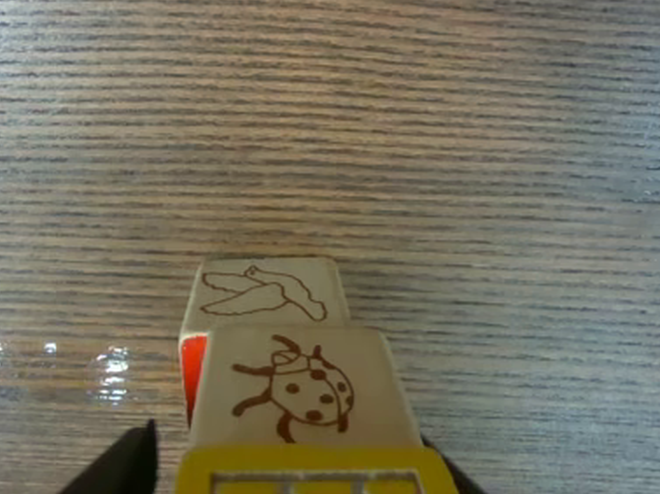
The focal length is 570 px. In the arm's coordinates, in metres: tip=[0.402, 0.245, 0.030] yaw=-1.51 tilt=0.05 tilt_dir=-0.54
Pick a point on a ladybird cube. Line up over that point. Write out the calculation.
Ladybird cube: at (301, 386)
Where the gripper would land: (270, 334)
Gap right in the picture ≈ 0.003 m
Gap up in the picture ≈ 0.021 m, ignoring height (the point only appears below the landing spot because of the viewpoint)
Picture right, in the arm's axes = (cos(yaw), sin(yaw)) = (cos(-1.51), sin(-1.51)) = (0.061, -0.998)
Picture up, in the arm's axes = (-sin(yaw), cos(yaw)) = (0.998, 0.061)
Move = gap right * picture right + gap up * picture up = 0.003 * (0.061, -0.998) + 0.021 * (0.998, 0.061) = (0.021, -0.002) m
Goal = tip + move = (0.402, 0.245) + (0.021, -0.002) = (0.423, 0.243) m
Length of the move = sqrt(0.021^2 + (-0.002)^2) = 0.021 m
Lined up already (within 0.02 m)? 0.021 >= 0.02, so no
